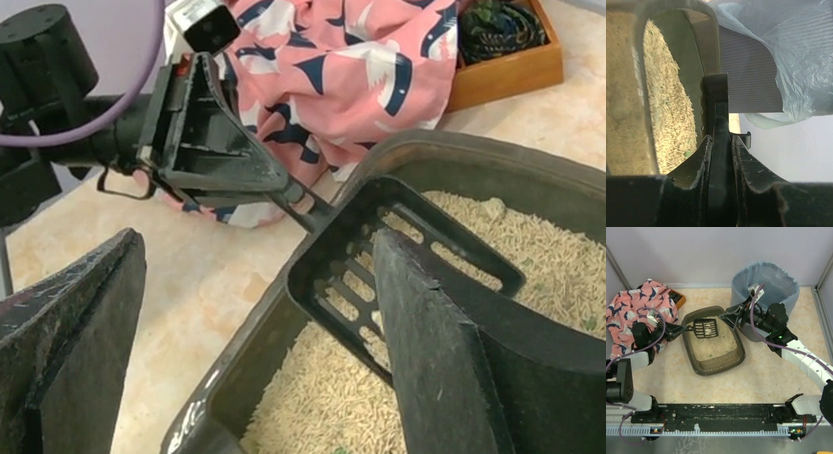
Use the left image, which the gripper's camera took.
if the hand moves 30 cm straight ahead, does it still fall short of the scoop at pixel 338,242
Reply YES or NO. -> NO
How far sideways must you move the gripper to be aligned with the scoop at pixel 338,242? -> Right by 0.042 m
